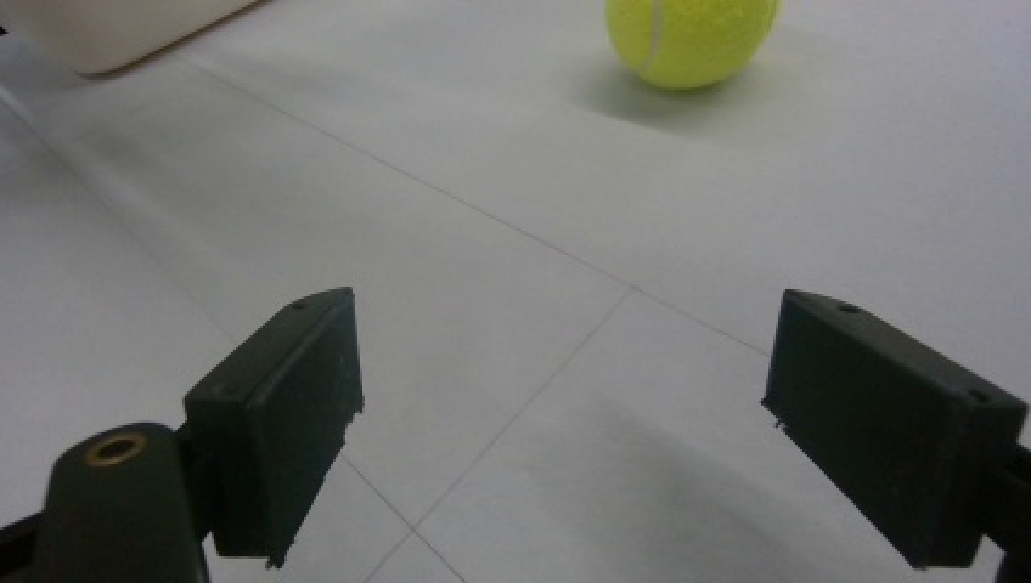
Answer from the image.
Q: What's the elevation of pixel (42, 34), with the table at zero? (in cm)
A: Its height is 3.3 centimetres.
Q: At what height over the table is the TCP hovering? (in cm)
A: The tips are 3.9 centimetres up.
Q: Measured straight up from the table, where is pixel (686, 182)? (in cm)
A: Its height is 0.0 centimetres.
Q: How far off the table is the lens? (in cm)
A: It's 12.9 centimetres up.
